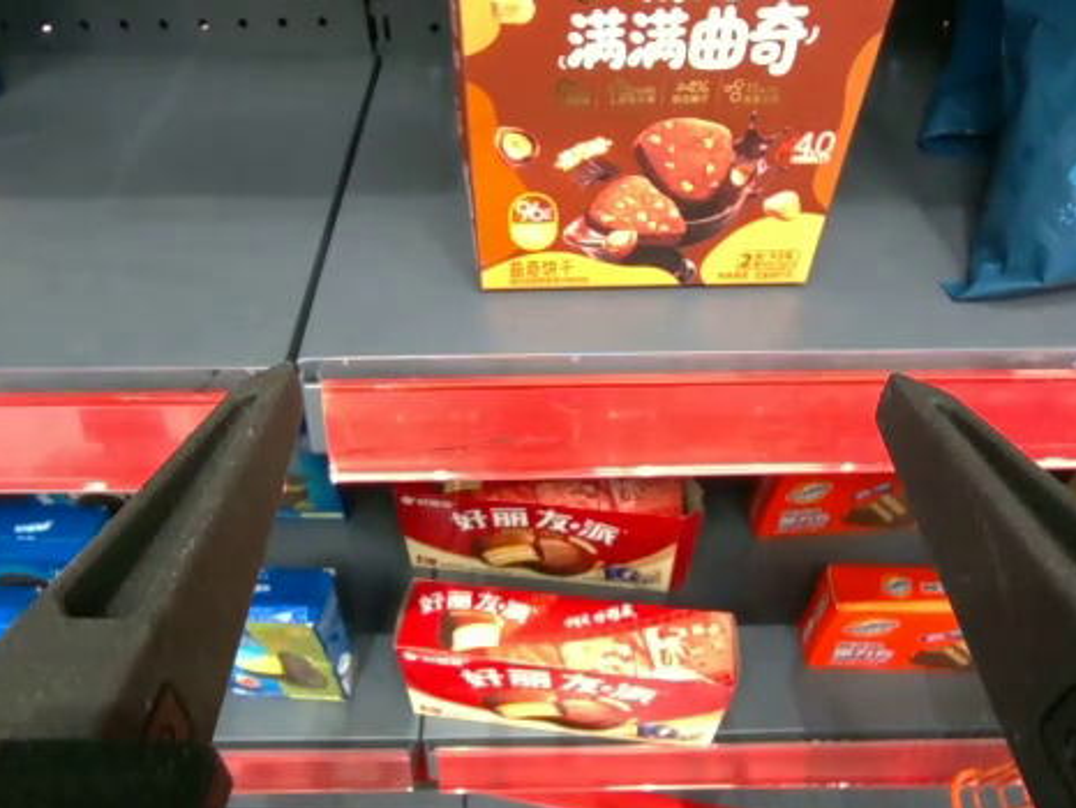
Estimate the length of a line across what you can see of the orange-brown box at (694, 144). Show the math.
True size: about 13.4 cm
Edge pixels: (465, 144), (848, 144)
Size in pixels = 848 - 465 = 383 px
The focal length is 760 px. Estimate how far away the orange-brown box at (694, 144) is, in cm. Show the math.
Depth = focal length * true size / size in pixels = 760 * 13.4 / 383 = 26.6 cm
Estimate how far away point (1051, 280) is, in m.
0.287
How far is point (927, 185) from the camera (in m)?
0.364
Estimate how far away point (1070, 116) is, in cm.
27.3
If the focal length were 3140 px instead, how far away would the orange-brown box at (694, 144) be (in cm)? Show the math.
Depth = focal length * true size / size in pixels = 3140 * 13.4 / 383 = 109.9 cm
